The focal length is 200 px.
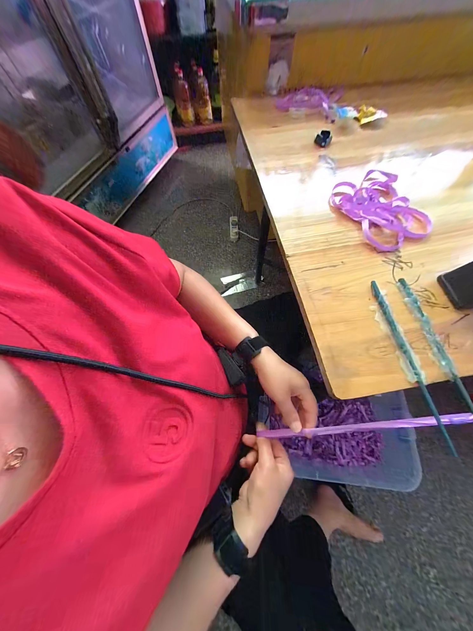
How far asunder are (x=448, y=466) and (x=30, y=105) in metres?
2.87

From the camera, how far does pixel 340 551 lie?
711 millimetres

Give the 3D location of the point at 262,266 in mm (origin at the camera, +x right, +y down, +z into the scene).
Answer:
(155, -292, 1211)

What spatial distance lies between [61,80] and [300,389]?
189.7cm

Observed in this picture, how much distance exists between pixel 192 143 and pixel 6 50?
1098mm

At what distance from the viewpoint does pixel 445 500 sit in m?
0.79

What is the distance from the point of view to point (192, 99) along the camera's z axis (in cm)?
172.6

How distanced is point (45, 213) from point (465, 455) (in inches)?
58.90

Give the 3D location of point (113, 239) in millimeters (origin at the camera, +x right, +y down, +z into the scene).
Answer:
(-117, -73, 192)

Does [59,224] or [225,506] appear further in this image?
[225,506]

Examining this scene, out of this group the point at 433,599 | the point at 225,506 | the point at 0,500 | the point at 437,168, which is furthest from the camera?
the point at 433,599

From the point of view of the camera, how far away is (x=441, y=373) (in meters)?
0.27

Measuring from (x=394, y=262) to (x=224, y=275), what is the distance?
3.268ft

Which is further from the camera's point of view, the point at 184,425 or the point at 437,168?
the point at 437,168

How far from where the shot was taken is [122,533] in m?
0.15

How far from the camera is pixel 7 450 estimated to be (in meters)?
0.12

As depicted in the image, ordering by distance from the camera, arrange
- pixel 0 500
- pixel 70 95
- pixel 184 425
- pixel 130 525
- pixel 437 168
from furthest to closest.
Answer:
pixel 70 95 → pixel 437 168 → pixel 184 425 → pixel 130 525 → pixel 0 500

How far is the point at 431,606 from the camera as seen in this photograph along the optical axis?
671mm

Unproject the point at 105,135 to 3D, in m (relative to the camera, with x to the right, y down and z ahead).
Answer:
(-0.830, -1.136, 1.278)

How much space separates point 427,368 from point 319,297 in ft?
0.56

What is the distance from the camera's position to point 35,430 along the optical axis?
129 millimetres

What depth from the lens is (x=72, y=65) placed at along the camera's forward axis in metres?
1.01

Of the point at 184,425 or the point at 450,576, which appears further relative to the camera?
the point at 450,576
